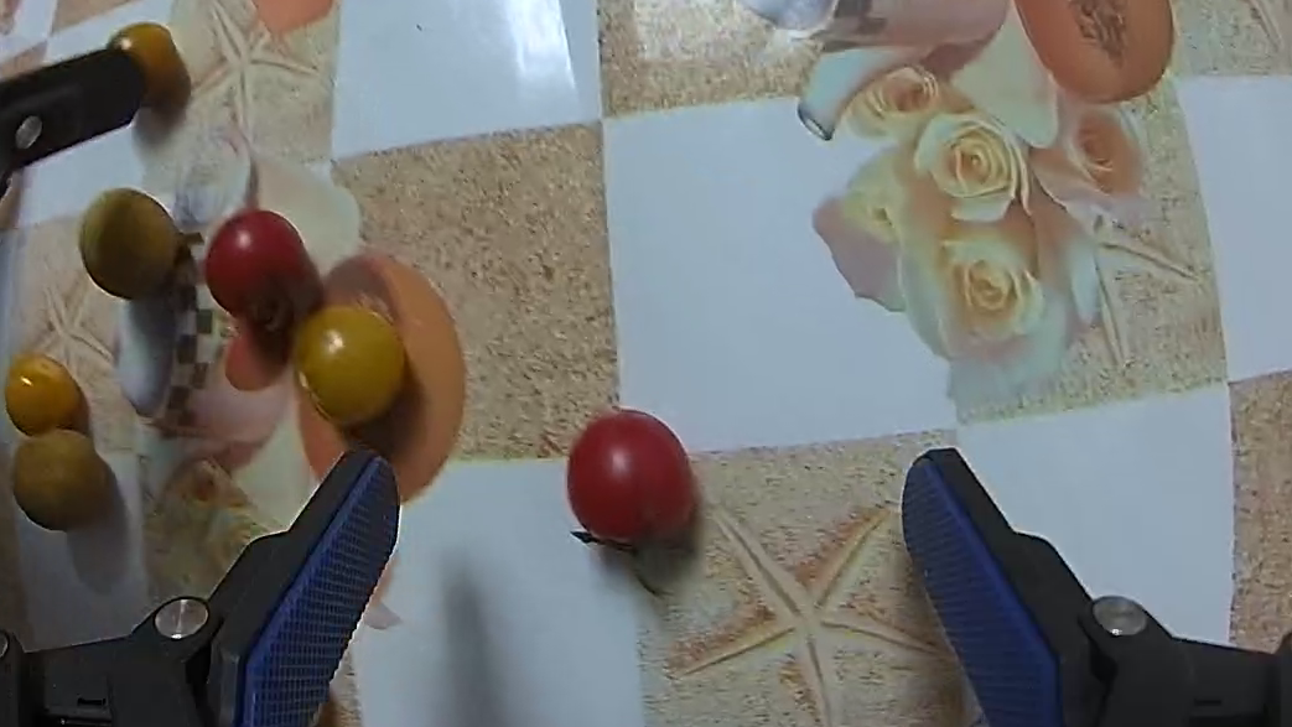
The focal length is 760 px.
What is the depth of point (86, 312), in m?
0.165
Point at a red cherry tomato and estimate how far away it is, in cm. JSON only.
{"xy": [628, 474], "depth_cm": 12.0}
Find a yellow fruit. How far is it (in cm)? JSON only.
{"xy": [43, 396], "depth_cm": 14.6}
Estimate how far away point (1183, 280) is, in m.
0.127
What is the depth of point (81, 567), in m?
0.153
